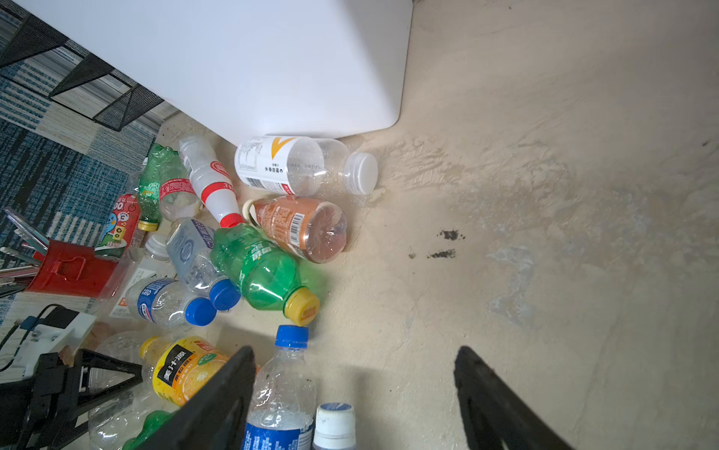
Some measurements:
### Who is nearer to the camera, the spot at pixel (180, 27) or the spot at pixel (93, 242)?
spot at pixel (180, 27)

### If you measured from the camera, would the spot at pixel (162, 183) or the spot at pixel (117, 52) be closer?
spot at pixel (117, 52)

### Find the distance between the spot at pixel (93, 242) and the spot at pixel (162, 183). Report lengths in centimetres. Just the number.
37.4

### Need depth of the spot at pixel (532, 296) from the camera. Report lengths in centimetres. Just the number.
18.7

